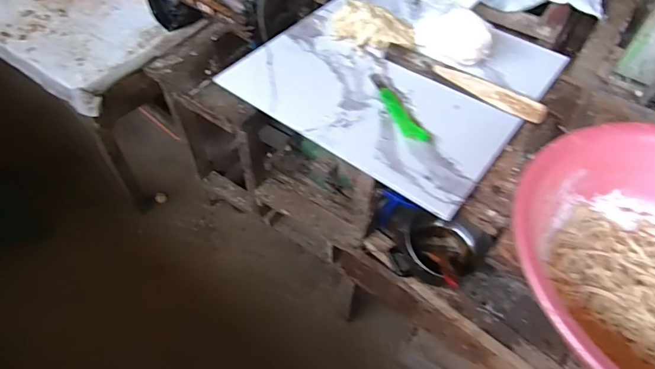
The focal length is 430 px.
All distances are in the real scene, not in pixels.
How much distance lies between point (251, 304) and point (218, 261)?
0.198m

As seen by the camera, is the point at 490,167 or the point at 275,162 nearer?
the point at 490,167

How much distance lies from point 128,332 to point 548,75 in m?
1.339

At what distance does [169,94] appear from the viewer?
1180 millimetres

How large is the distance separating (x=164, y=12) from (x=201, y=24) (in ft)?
0.346

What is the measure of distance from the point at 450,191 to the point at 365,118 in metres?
0.196

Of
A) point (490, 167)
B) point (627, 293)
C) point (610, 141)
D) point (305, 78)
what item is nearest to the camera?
point (627, 293)

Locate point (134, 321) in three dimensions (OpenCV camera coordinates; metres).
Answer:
(-0.613, 0.435, 1.358)

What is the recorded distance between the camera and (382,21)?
0.834 m

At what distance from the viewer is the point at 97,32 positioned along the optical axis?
1.266 meters

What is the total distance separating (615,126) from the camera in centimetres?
58.6

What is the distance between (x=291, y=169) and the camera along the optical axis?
1.293m

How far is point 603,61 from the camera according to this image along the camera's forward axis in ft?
3.659

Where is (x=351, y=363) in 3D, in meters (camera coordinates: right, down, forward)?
(0.075, 0.560, 1.342)

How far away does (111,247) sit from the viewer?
144.8cm

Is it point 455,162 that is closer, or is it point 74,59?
point 455,162

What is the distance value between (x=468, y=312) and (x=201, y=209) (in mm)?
1063

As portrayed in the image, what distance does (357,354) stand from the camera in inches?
53.09

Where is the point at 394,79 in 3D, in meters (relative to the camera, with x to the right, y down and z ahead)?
(0.125, -0.198, 0.806)

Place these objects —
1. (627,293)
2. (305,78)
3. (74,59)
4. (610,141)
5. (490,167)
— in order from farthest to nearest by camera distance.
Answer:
1. (74,59)
2. (305,78)
3. (490,167)
4. (610,141)
5. (627,293)

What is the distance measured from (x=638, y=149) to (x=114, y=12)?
1401 mm

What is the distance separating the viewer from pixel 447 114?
74.9 centimetres

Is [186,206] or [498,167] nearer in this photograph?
[498,167]
